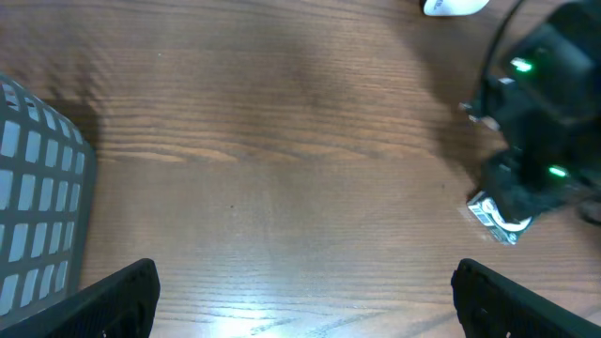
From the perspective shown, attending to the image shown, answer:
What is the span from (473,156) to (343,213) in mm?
190

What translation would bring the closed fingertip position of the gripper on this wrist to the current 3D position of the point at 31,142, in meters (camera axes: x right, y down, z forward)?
(-0.204, -0.055, 0.132)

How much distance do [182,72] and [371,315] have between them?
0.374 metres

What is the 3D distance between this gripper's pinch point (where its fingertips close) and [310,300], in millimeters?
281

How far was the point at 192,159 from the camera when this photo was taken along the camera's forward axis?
0.365 metres

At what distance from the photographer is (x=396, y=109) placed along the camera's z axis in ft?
1.306

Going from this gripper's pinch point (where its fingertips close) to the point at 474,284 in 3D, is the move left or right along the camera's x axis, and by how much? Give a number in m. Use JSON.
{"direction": "right", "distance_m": 0.048}

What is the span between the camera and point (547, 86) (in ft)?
0.620

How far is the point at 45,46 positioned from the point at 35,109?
0.673 ft

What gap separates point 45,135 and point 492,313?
31.3 centimetres

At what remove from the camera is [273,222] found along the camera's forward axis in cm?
36.1

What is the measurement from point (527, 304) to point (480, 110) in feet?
0.901

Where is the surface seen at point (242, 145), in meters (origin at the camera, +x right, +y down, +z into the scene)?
(-0.074, -0.030, 0.373)

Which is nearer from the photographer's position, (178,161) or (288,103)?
(178,161)

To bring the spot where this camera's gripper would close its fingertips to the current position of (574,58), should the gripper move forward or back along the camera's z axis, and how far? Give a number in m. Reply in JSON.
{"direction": "forward", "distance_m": 0.079}

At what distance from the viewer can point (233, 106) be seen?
0.380 meters

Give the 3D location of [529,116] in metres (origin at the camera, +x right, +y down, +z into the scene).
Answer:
(0.198, -0.047, 0.265)

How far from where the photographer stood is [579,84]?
0.580 ft

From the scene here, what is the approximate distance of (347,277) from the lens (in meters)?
0.358

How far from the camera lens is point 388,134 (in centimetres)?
39.1

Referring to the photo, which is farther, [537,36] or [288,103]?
[288,103]

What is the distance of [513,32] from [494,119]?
0.810ft

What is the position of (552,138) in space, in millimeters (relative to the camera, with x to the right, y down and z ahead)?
(194, -25, 235)

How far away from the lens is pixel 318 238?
1.190ft

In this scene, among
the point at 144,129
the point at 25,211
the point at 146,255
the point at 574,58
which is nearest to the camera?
the point at 574,58

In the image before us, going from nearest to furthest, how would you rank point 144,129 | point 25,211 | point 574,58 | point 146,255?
point 574,58
point 25,211
point 146,255
point 144,129

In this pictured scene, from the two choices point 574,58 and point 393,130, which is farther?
point 393,130
